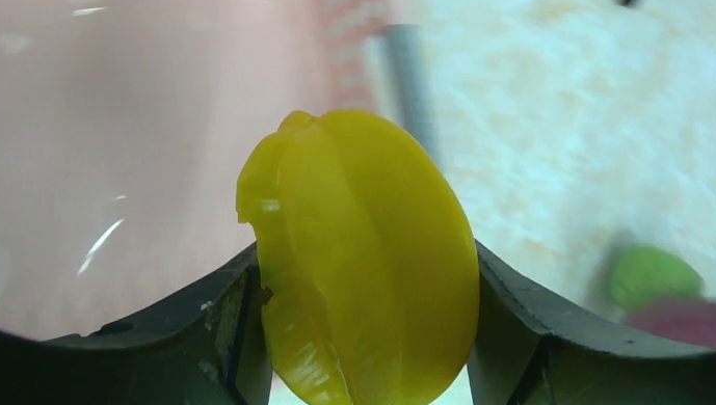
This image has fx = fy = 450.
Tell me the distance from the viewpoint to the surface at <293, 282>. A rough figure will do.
About 11 centimetres from the camera.
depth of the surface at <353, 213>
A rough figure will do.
10 centimetres from the camera.
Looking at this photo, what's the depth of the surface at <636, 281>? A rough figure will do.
I'd estimate 38 centimetres.
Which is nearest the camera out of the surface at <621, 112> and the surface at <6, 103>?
Going with the surface at <6, 103>.
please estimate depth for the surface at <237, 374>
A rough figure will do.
Looks like 10 centimetres.
